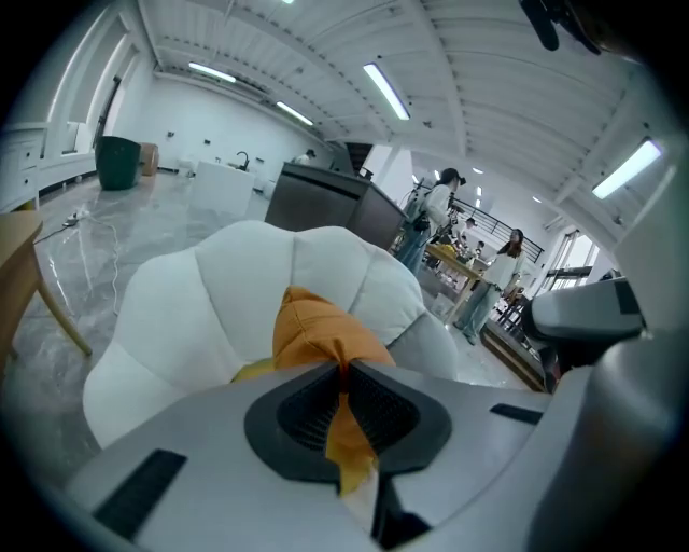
Input: what's the real distance pixel (461, 326) to pixel (413, 142)
Output: About 3.81 m.
Input: Give me the range from the camera to pixel (227, 339).
Output: Estimated at 0.31 m.
Input: what is distance between pixel (227, 339) and pixel (357, 277)
Output: Just about 0.37 m.
Input: What distance is pixel (253, 181) from the camera at?
Output: 1.84 m.
